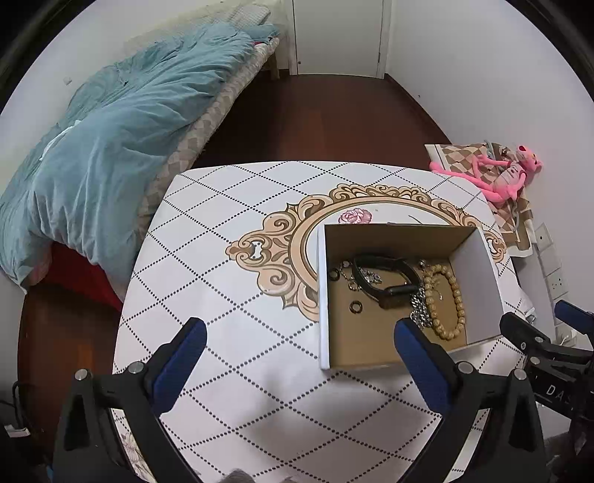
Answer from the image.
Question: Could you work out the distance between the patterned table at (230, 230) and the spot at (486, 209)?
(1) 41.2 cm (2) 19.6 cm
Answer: (1)

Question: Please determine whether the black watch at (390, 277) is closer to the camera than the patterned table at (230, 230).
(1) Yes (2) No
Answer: (1)

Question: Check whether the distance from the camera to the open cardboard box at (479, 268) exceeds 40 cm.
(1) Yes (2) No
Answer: (2)

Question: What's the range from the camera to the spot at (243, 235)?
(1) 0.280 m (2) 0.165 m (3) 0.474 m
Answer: (1)

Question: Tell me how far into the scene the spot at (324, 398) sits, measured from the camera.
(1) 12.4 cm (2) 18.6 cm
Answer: (2)

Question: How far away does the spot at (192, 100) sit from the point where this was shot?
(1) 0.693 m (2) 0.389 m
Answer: (2)

